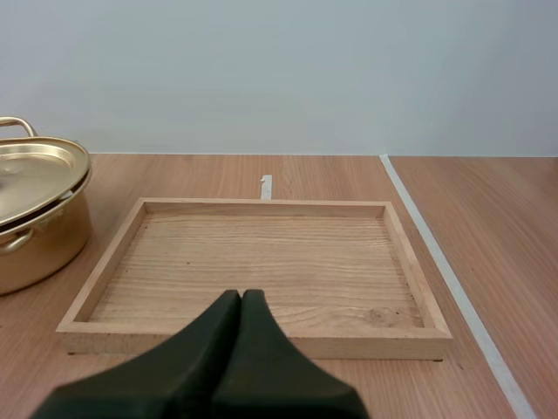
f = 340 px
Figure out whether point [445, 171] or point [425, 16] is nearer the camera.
point [425, 16]
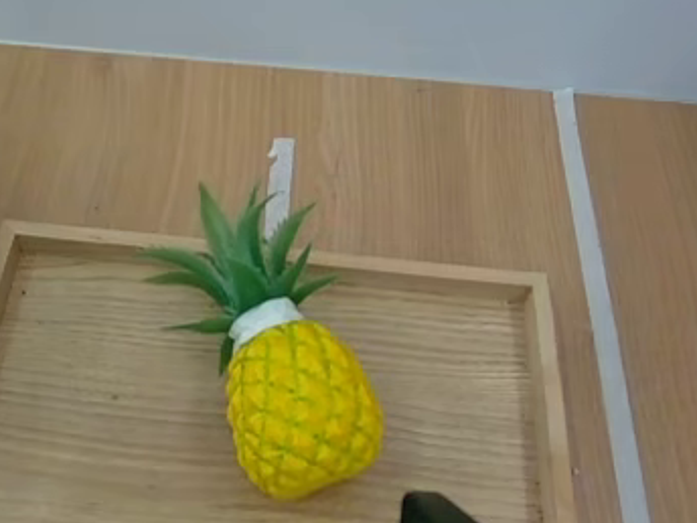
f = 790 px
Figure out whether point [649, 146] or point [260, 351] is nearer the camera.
point [260, 351]
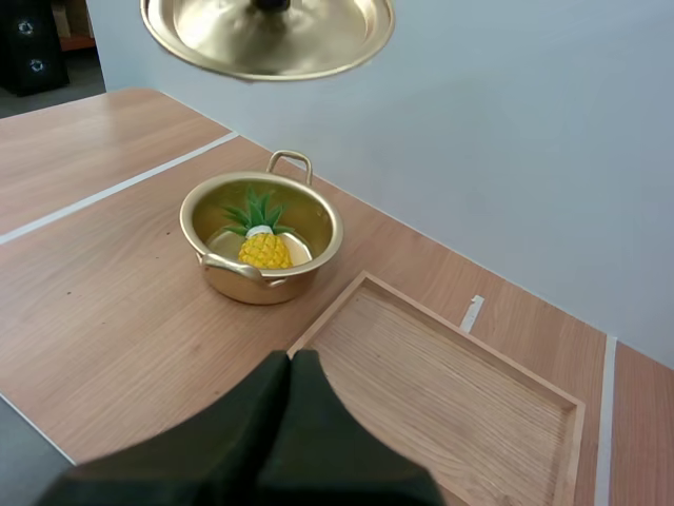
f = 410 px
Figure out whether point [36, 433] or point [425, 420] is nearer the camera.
point [36, 433]
